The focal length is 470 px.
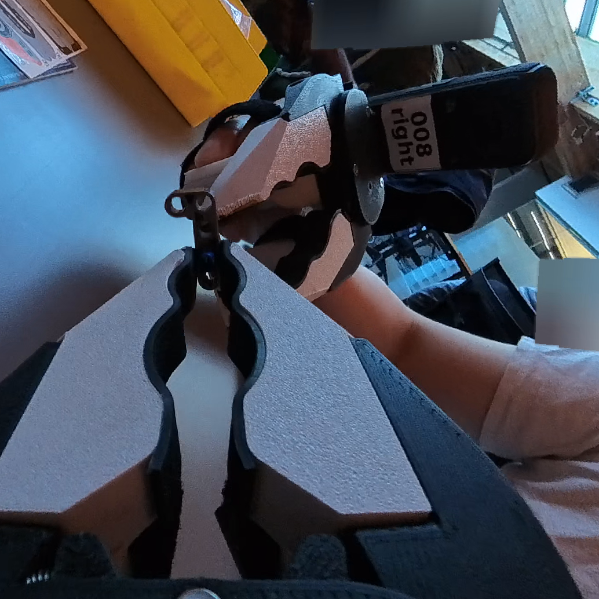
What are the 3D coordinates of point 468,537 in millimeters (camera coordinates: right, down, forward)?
(21, 31, 67)

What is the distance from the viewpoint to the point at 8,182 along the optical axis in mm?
211

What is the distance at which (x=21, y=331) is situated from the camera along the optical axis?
0.583 ft

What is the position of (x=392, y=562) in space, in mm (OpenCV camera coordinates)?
(11, 33, 62)

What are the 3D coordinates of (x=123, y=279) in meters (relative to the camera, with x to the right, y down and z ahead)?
(-0.106, -0.012, 0.260)

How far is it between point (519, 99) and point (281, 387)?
205 millimetres

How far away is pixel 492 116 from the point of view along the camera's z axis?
9.47 inches

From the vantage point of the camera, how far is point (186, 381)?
0.268 meters

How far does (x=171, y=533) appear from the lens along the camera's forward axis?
0.197 meters

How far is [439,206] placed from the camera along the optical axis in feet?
4.358

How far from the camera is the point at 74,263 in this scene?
228mm

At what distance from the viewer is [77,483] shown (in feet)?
0.208

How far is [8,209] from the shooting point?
0.203 metres
